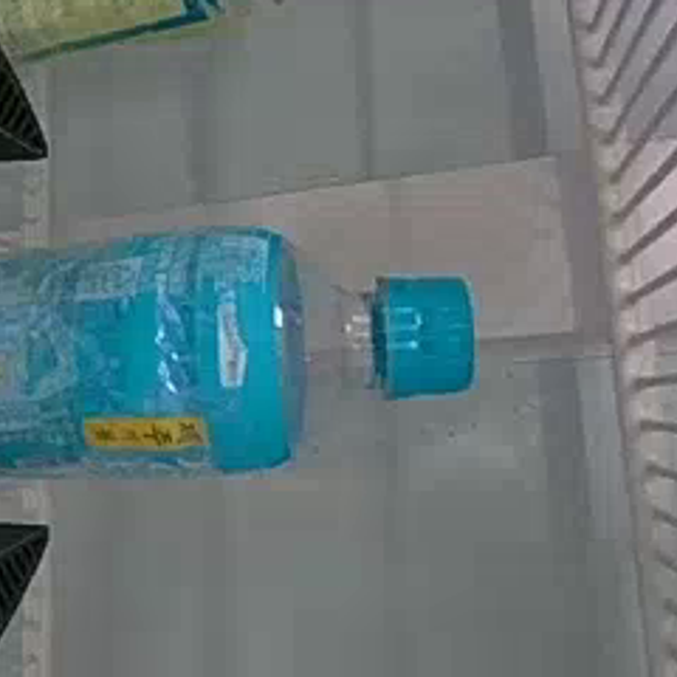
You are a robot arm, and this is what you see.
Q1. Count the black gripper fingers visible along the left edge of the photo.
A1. Two gripper fingers.

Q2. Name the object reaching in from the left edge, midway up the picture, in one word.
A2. Bottle

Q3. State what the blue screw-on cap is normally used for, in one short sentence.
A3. It is used to seal the container so that its contents don't spill.

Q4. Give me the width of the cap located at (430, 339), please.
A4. roughly 2.4cm

